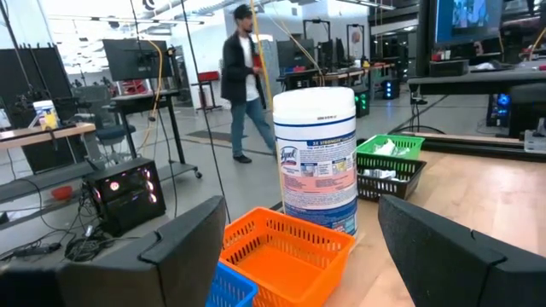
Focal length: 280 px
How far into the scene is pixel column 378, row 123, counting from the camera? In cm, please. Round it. ~405 centimetres
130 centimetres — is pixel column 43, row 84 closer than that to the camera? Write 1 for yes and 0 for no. 0
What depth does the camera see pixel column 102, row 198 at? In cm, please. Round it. ~209 centimetres
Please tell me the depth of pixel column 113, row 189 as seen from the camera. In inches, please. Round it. ~84 inches
